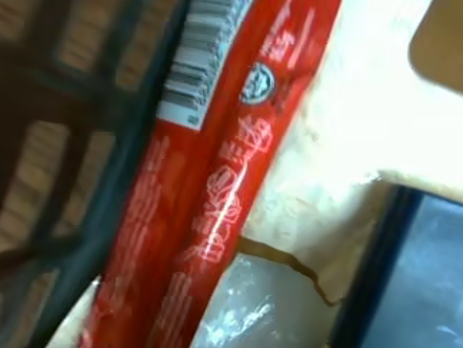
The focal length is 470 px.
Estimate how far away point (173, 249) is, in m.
0.096
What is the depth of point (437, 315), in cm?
8.0
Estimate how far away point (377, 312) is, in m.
0.082
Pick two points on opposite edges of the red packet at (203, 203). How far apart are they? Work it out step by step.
Real size ≈ 2.5 cm
Endpoints: (136, 181), (245, 217)
Size in the image = √((245 − 136)² + (217 − 181)²) = 115 px
